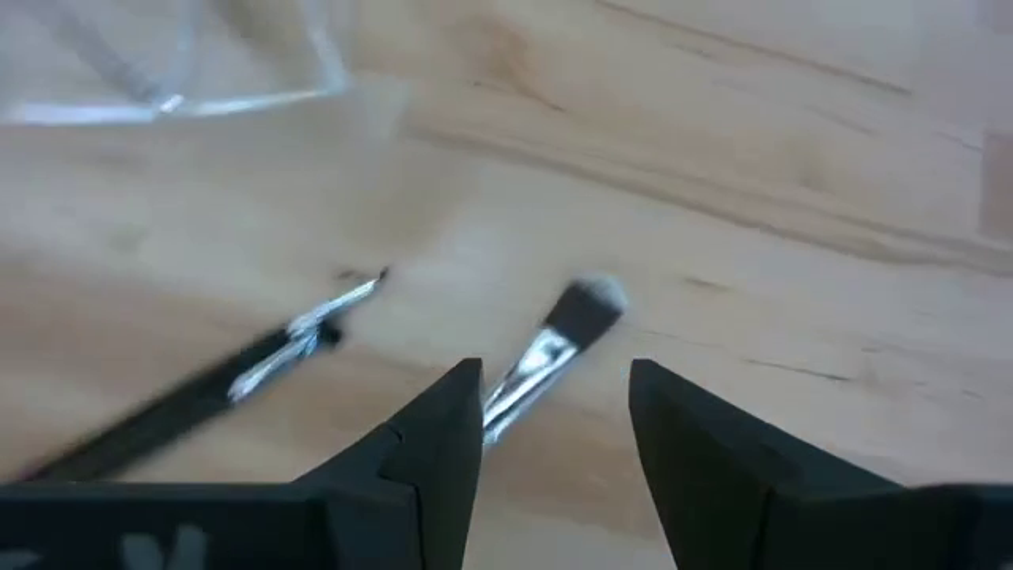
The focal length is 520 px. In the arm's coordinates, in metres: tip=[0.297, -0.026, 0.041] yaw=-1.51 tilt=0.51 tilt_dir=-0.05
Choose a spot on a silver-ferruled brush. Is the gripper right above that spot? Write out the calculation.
Silver-ferruled brush: at (554, 345)
Spot straight below the gripper: (528, 370)
Error right in the image ≈ 0.009 m
Error up in the image ≈ 0.008 m
Image right, in the arm's axes = (cos(yaw), sin(yaw)) = (cos(-1.51), sin(-1.51)) = (0.061, -0.998)
Image up, in the arm's axes = (-sin(yaw), cos(yaw)) = (0.998, 0.061)
Move = error right * image right + error up * image up = 0.009 * (0.061, -0.998) + 0.008 * (0.998, 0.061) = (0.009, -0.008) m
Goal = tip + move = (0.297, -0.026) + (0.009, -0.008) = (0.306, -0.034) m
Distance to move = sqrt(0.009^2 + (-0.008)^2) = 0.012 m
Lined up (within 0.02 m)? 0.012 < 0.02, so yes
